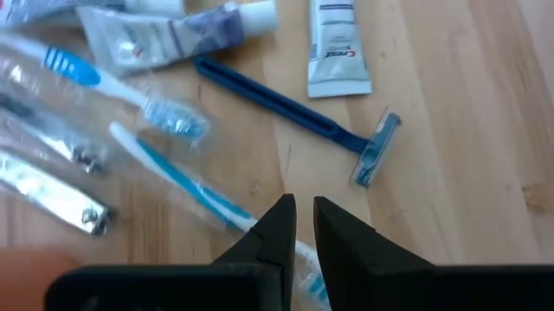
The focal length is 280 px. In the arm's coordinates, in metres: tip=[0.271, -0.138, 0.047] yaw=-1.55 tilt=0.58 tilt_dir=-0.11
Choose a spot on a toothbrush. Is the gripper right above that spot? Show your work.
Toothbrush: at (186, 185)
Where the gripper would land: (292, 211)
Gap right in the image ≈ -0.057 m
Gap up in the image ≈ 0.014 m
Image right, in the arm's axes = (cos(yaw), sin(yaw)) = (cos(-1.55), sin(-1.55)) = (0.021, -1.000)
Image up, in the arm's axes = (-sin(yaw), cos(yaw)) = (1.000, 0.021)
Move = gap right × image right + gap up × image up = -0.057 × (0.021, -1.000) + 0.014 × (1.000, 0.021) = (0.013, 0.057) m
Target = tip + move = (0.271, -0.138) + (0.013, 0.057) = (0.284, -0.081) m
Distance to move = √(0.013² + 0.057²) = 0.058 m
Lined up (within 0.02 m)? 0.058 ≥ 0.02, so no
